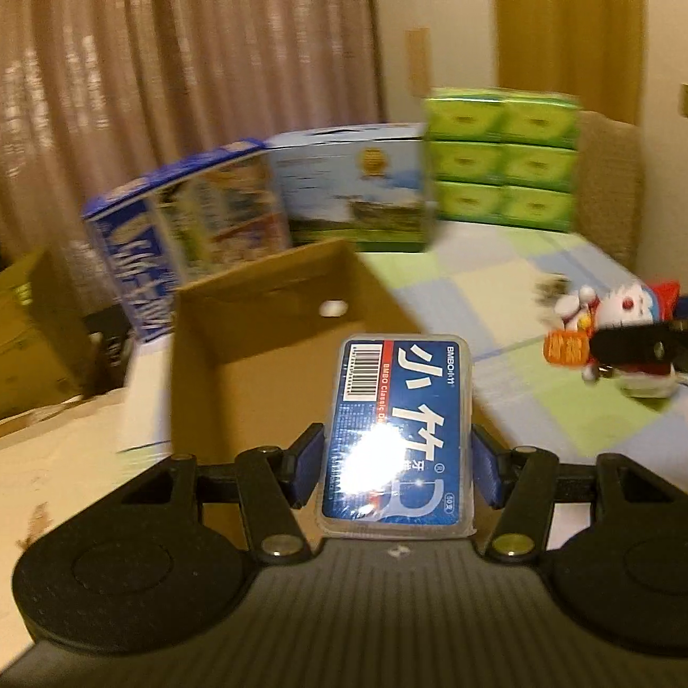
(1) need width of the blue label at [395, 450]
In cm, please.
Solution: about 4.6 cm
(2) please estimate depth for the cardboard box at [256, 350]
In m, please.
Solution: about 0.490 m
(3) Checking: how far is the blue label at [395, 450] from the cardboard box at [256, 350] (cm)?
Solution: about 40.2 cm
